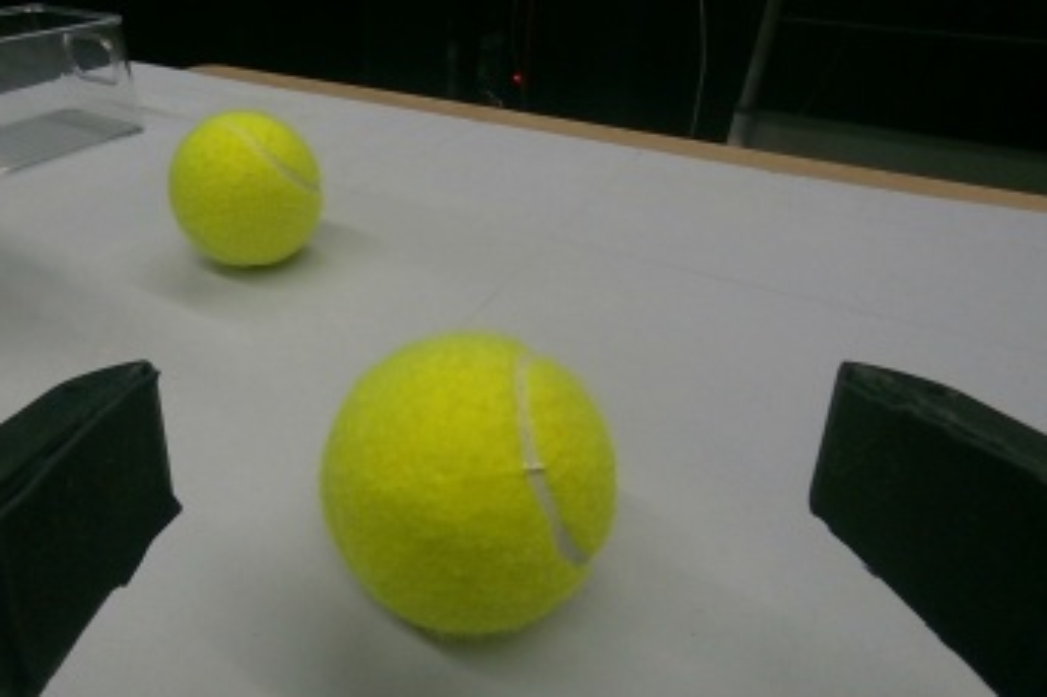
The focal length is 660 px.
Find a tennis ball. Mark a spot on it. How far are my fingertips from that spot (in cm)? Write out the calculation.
Where the fingertips would meet: pixel (486, 403), depth ~ 11.2 cm
Tennis ball: pixel (470, 451), depth ~ 12.2 cm
Ahead = object depth - fingertip depth = 12.2 - 11.2 = 1.0 cm
Right of the fingertips ~ -0.2 cm
Down from the fingertips ~ 0.9 cm
Total distance = sqrt(ahead**2 + right**2 + down**2) = sqrt(1.0**2 + (-0.2)**2 + 0.9**2) = 1.4 cm
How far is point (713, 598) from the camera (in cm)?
16.3
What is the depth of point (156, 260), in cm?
31.0
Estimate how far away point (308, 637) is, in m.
0.156
